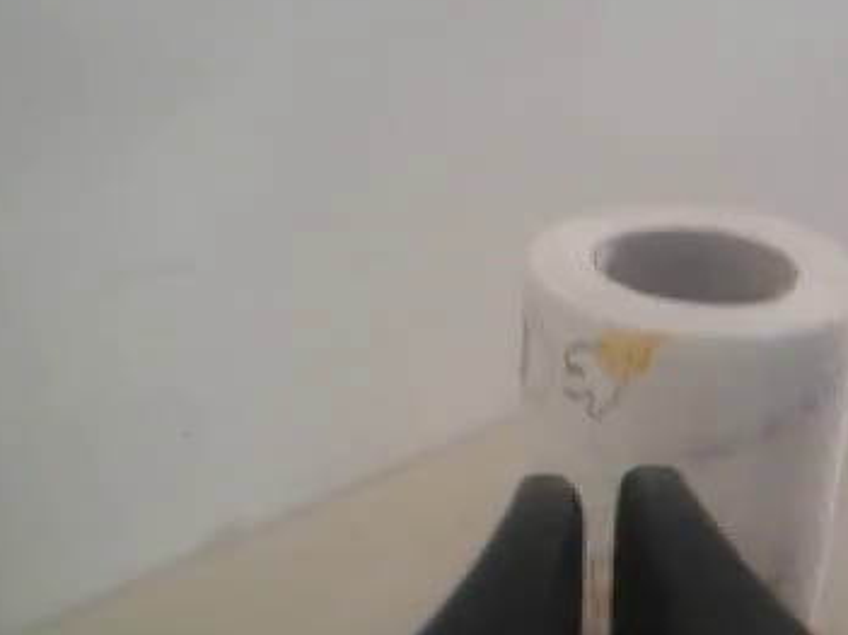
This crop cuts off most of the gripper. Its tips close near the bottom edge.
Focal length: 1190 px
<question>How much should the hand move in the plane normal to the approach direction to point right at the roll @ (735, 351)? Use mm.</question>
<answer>27 mm to the right, 24 mm down</answer>
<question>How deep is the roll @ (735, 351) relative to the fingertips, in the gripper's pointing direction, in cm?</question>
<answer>12.3 cm</answer>
